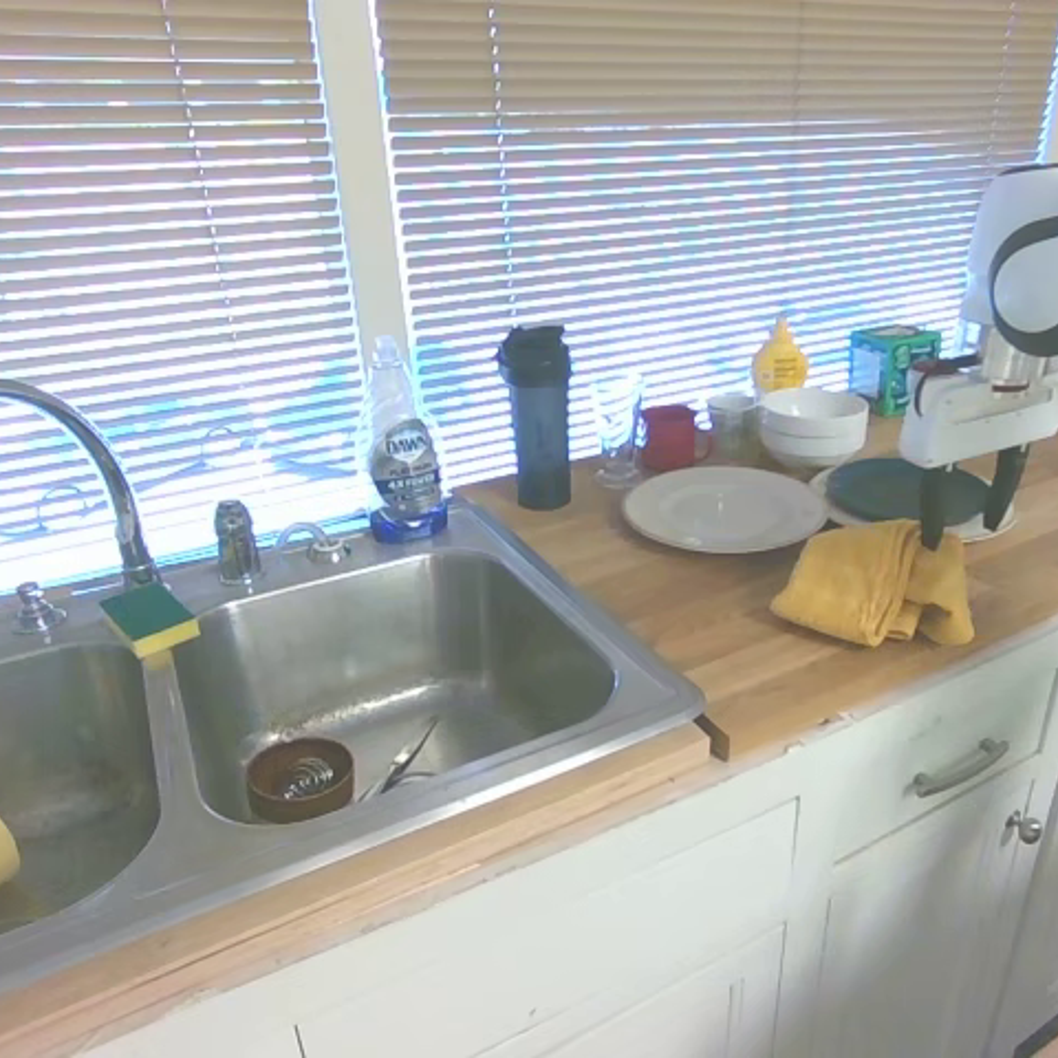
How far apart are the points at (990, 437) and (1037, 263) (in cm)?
22.3
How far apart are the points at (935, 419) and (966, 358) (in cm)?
6.7
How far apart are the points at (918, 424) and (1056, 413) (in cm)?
17.8
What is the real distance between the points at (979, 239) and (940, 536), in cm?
27.8
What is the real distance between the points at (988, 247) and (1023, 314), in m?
0.129
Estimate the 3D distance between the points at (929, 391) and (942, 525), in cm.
14.7
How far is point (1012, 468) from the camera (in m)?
0.870
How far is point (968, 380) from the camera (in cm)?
78.4
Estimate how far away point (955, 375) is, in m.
0.787
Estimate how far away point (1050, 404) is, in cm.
84.8
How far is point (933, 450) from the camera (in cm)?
79.0
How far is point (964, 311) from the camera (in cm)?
78.8
